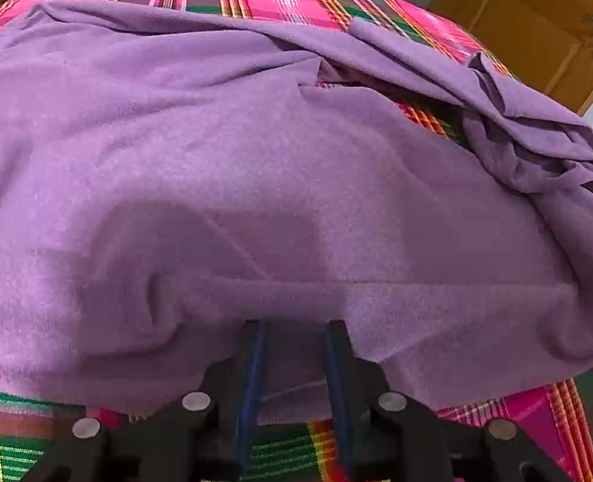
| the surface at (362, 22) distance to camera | 22.7 centimetres |
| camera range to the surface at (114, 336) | 10.8 centimetres |
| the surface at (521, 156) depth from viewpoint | 22.8 centimetres |
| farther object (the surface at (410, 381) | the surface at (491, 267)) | the surface at (491, 267) |
